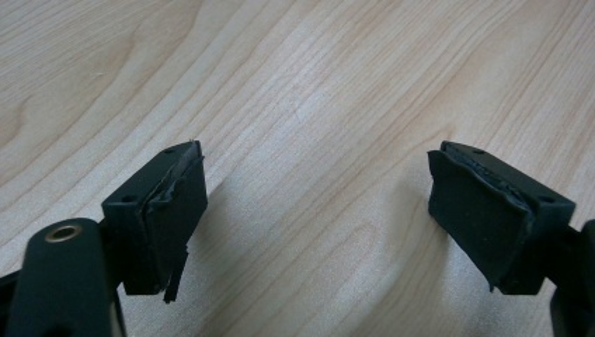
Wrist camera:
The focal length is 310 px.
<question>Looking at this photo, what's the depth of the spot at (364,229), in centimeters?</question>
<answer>It's roughly 9.9 cm from the lens.</answer>
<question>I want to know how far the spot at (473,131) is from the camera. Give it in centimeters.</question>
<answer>Approximately 11.5 cm.</answer>
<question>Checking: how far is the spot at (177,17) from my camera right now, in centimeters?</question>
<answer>Around 14.0 cm.</answer>
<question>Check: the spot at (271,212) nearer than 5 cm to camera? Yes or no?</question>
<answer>no</answer>
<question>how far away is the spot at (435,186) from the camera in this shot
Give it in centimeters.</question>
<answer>I'd estimate 8.8 cm.</answer>
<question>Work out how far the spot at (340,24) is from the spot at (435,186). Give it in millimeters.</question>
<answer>Close to 89 mm.</answer>
